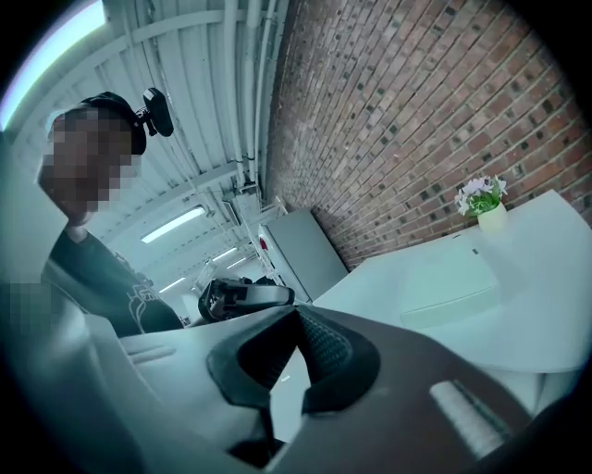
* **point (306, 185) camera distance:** 4.7 ft.
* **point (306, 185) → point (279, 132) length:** 2.2 ft.
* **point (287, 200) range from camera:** 6.7 ft.
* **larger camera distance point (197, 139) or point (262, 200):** Point (262, 200).
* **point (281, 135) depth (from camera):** 4.4 ft.
